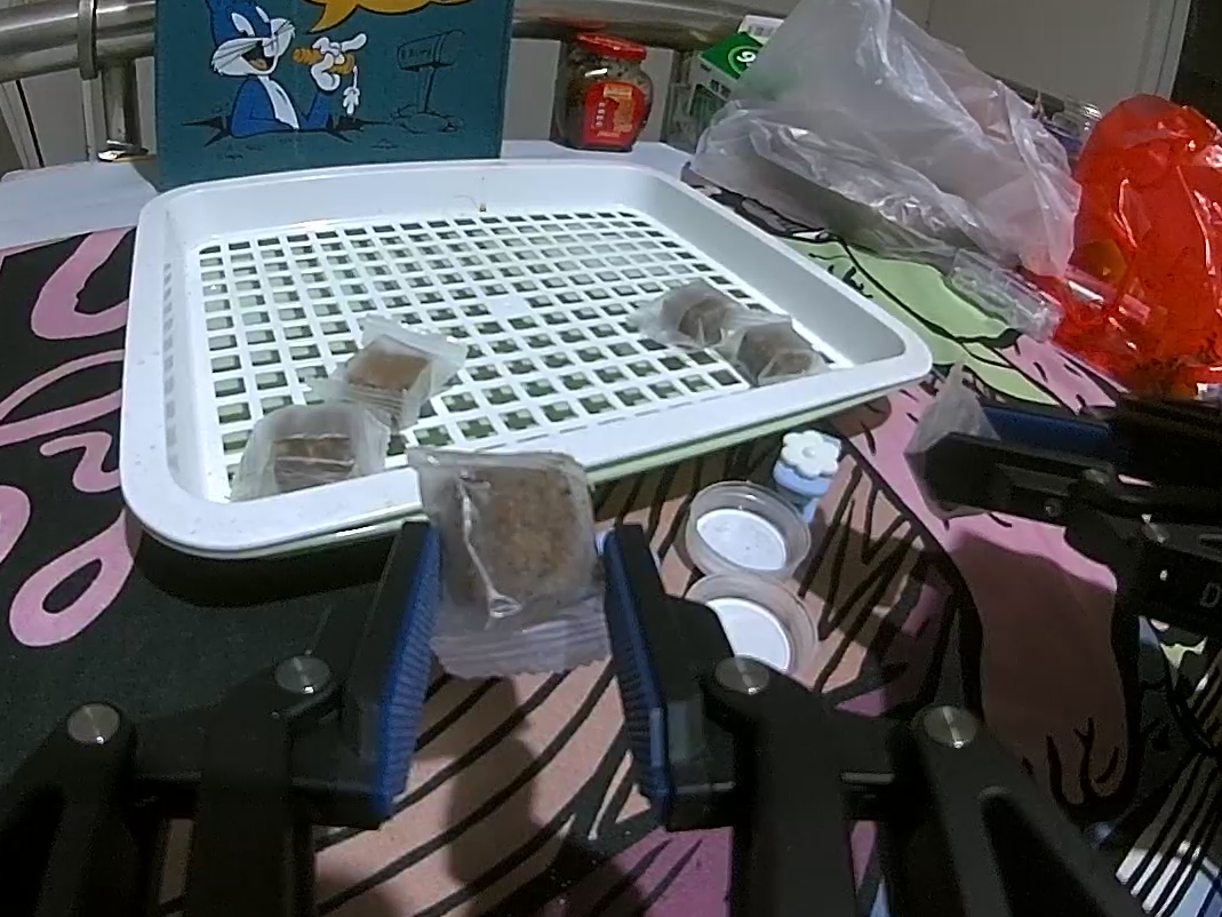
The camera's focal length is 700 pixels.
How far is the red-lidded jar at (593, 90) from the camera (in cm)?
61.8
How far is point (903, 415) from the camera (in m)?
0.29
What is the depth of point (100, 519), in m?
0.19
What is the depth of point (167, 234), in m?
0.29
